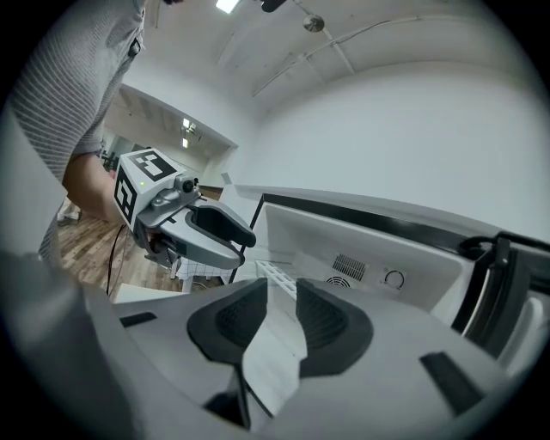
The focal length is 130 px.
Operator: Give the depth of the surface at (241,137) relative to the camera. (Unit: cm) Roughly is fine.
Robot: It's about 207 cm away.
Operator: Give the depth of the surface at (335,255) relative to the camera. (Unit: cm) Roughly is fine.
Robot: It's about 36 cm away.
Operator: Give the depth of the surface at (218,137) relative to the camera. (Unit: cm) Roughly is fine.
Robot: It's about 195 cm away.
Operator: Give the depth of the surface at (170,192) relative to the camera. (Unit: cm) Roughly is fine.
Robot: It's about 14 cm away.
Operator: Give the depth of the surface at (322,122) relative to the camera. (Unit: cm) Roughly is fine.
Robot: It's about 110 cm away.
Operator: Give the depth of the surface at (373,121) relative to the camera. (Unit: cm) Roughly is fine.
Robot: It's about 71 cm away.
